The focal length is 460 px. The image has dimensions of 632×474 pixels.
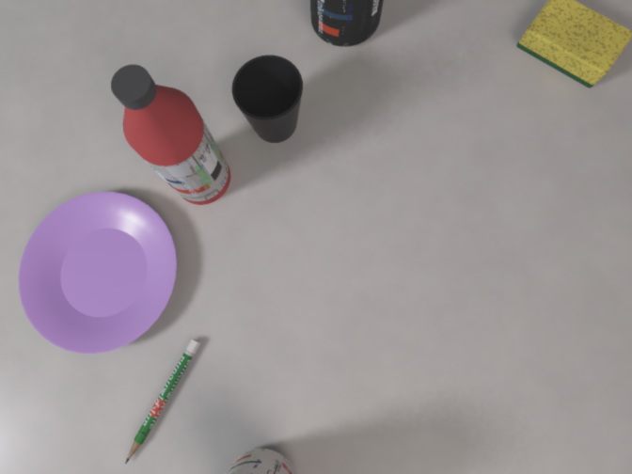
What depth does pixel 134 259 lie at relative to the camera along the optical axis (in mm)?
506

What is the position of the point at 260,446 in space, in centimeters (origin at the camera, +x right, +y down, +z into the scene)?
(-5.8, 21.3, 46.7)

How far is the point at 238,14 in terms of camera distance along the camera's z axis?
0.576m

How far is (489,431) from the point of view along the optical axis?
46.8 centimetres

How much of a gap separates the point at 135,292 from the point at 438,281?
1.081 ft

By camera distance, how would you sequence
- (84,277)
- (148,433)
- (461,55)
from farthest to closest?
(461,55), (84,277), (148,433)

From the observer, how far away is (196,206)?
0.523 meters

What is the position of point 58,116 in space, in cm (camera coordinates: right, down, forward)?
(-31.9, -15.0, 55.1)

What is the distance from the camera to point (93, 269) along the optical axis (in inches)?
19.87

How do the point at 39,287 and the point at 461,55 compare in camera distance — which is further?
the point at 461,55

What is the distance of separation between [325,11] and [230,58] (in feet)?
0.431

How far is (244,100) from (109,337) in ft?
0.958

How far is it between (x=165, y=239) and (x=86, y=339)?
0.443ft

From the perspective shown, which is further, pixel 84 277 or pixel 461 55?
pixel 461 55

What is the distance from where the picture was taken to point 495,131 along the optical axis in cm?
53.5

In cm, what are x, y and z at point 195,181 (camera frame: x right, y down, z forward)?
(-12.1, -5.6, 45.1)

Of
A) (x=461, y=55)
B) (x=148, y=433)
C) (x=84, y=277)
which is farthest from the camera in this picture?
(x=461, y=55)

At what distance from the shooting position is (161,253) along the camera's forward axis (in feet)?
1.632

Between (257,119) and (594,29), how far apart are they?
38.4cm

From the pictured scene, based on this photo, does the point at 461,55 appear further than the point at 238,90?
Yes

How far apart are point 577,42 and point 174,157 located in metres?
0.450

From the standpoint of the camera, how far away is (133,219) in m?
0.509

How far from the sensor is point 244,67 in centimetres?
47.0
